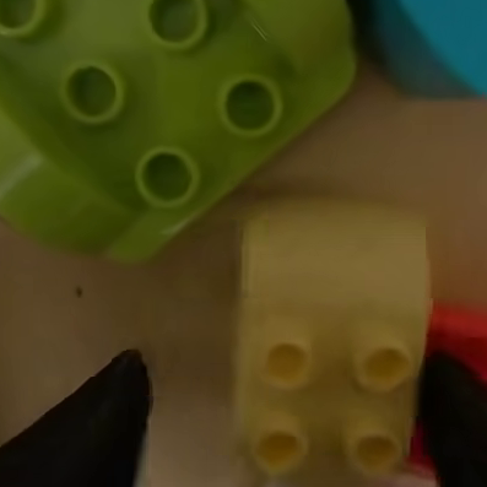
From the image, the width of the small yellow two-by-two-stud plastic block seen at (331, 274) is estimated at 3 centimetres.
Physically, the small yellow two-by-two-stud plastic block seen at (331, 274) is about 5 centimetres in length.
